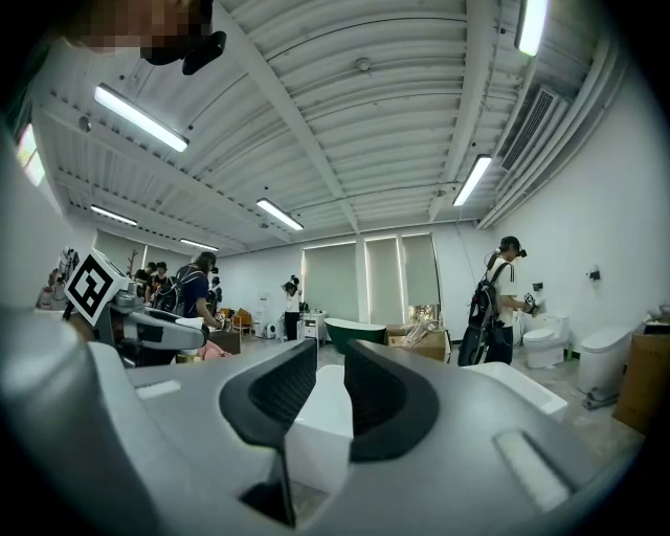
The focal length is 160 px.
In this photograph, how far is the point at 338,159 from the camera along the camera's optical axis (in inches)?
82.95

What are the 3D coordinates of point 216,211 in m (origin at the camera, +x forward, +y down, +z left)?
(3.112, -1.143, 2.654)

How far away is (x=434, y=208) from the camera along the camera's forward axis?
2905 millimetres

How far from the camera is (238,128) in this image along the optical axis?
1.42 metres

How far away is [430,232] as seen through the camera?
3518 millimetres

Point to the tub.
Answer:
[515,383]

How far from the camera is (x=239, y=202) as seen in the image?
293.2 cm

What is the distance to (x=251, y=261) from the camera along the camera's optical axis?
16.283 feet

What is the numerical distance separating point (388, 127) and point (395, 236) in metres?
2.66

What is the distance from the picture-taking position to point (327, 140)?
1.78 metres

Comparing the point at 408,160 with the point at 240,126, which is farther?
the point at 408,160

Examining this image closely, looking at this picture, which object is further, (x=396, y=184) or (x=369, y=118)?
(x=396, y=184)

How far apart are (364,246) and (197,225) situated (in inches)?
182.12

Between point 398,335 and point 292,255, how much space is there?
340.0 cm

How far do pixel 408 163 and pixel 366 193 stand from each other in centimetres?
91.7

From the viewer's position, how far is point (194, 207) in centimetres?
282.6

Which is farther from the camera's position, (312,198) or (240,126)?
(312,198)

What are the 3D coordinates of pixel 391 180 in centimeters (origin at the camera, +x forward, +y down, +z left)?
(254.4, -143.8, -106.5)
